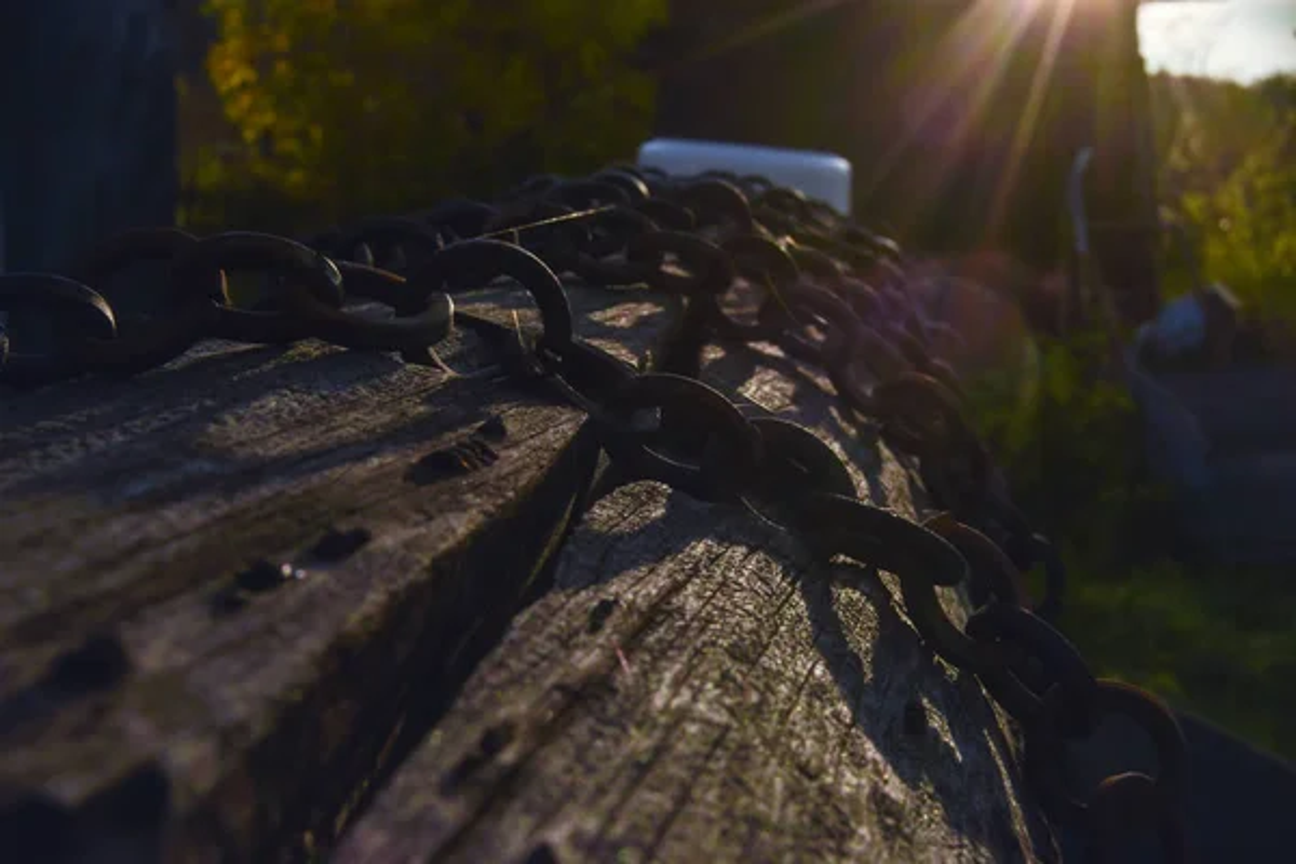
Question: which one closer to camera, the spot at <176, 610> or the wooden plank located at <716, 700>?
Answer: spot at <176, 610>

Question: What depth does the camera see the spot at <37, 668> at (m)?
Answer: 0.313

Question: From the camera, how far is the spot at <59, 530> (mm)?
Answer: 352

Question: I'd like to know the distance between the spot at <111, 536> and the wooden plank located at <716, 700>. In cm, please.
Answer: 12.0

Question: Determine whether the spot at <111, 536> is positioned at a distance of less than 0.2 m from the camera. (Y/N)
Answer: N

